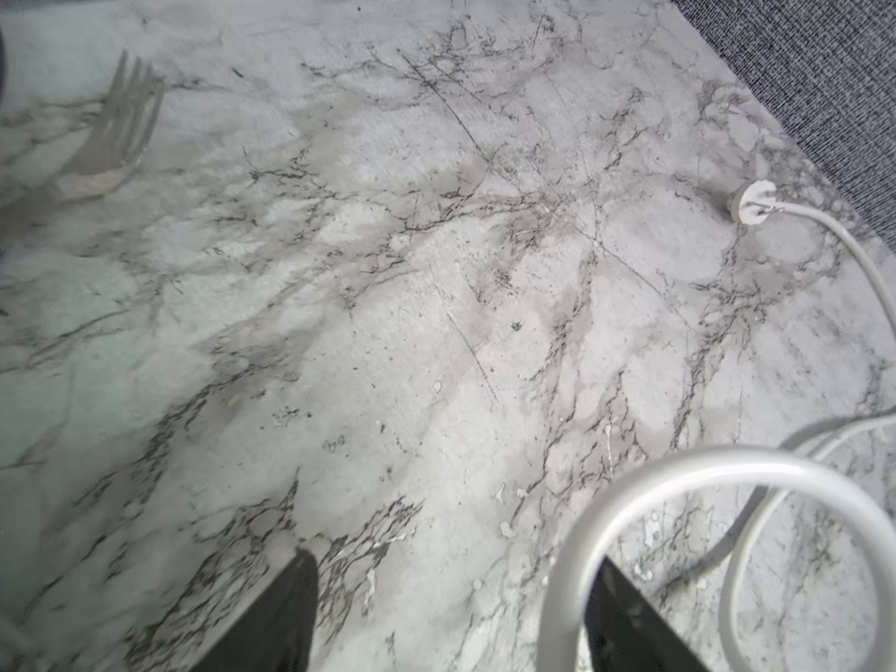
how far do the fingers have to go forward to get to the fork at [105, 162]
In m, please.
0.143 metres ahead.
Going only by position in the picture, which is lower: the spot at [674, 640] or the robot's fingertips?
In the picture, the spot at [674, 640] appears lower than the robot's fingertips.
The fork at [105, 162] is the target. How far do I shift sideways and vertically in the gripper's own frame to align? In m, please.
You'd move 0.163 metres to the left and 0.081 metres up.
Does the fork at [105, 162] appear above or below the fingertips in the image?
In the image, the fork at [105, 162] is above the fingertips.
